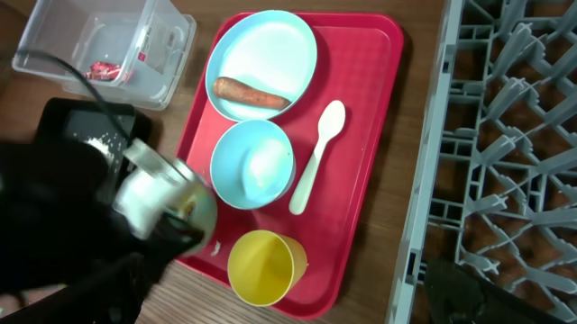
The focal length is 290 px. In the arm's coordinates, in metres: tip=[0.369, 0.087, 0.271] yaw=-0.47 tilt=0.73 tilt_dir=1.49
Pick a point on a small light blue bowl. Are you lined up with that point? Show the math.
Small light blue bowl: at (245, 135)
Where the gripper would land if lowered vertically: (362, 242)
Offset right in the image: about -0.150 m
Offset up in the image: about 0.145 m
Image right, in the arm's axes = (cos(yaw), sin(yaw)) = (cos(-0.47), sin(-0.47)) = (0.892, -0.453)
Image up, in the arm's axes = (-sin(yaw), cos(yaw)) = (0.453, 0.892)
Move = offset right * image right + offset up * image up = -0.150 * (0.892, -0.453) + 0.145 * (0.453, 0.892) = (-0.068, 0.197) m
Target = tip + move = (0.369, 0.087) + (-0.068, 0.197) = (0.301, 0.284) m
Distance to move = sqrt((-0.068)^2 + 0.197^2) = 0.208 m
Lined up (within 0.02 m)? 0.208 >= 0.02, so no
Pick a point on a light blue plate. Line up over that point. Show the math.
Light blue plate: at (263, 55)
Where the gripper would land if lowered vertically: (362, 242)
Offset right in the image: about -0.135 m
Offset up in the image: about 0.283 m
Image right, in the arm's axes = (cos(yaw), sin(yaw)) = (cos(-0.47), sin(-0.47)) = (0.892, -0.453)
Image up, in the arm's axes = (-sin(yaw), cos(yaw)) = (0.453, 0.892)
Move = offset right * image right + offset up * image up = -0.135 * (0.892, -0.453) + 0.283 * (0.453, 0.892) = (0.008, 0.314) m
Target = tip + move = (0.369, 0.087) + (0.008, 0.314) = (0.377, 0.401) m
Distance to move = sqrt(0.008^2 + 0.314^2) = 0.314 m
Lined up to begin with (within 0.02 m)? 0.314 >= 0.02, so no
